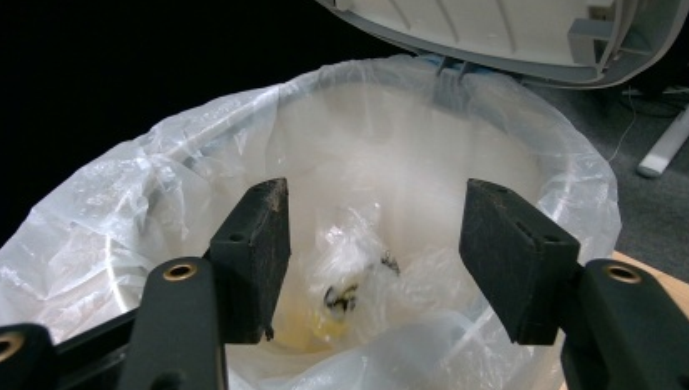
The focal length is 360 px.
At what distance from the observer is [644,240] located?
1076mm

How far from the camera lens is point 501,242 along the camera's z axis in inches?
3.31

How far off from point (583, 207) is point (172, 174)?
0.20 m

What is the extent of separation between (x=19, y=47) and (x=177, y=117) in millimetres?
497

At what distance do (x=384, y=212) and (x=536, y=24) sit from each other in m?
0.18

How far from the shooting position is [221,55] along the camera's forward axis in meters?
0.64

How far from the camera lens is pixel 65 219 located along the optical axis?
0.17 meters

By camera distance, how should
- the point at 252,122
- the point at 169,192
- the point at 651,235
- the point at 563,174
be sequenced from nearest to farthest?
the point at 563,174
the point at 169,192
the point at 252,122
the point at 651,235

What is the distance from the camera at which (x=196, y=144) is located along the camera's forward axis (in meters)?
0.21

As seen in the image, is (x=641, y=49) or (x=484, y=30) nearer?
(x=641, y=49)

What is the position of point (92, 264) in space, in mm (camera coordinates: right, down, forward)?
(-107, 29, 154)

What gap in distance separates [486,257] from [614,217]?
0.10 metres

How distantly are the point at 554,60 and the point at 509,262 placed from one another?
0.12 meters

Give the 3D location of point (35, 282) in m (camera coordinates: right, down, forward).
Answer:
(-0.129, 0.037, 0.152)

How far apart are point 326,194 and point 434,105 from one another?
10.8 cm

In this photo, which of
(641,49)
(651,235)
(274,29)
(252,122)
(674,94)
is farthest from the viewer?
(674,94)

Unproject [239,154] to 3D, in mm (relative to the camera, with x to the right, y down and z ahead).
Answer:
(-65, -25, 225)

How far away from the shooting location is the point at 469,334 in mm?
110

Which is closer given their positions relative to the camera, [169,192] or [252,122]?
[169,192]

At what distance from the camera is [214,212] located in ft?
0.70

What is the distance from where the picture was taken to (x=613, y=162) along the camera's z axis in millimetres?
1310

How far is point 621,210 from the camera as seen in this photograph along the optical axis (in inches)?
45.77

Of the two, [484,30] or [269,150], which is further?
[269,150]
